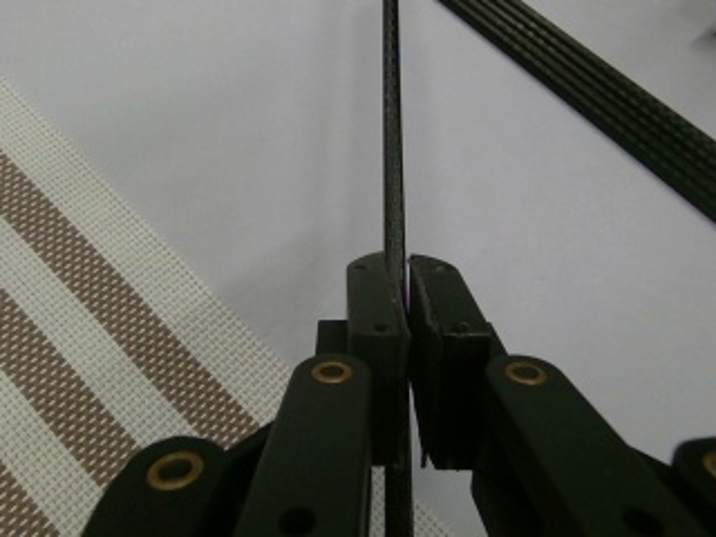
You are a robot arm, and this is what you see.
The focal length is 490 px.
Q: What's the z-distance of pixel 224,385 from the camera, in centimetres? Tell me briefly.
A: Somewhere near 12.2 cm.
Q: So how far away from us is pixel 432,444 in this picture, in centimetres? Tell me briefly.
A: Roughly 7.8 cm.
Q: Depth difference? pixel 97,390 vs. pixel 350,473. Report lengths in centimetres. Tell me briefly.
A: 6.5 cm farther.
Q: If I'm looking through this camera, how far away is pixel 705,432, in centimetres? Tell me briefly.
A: About 13.9 cm.
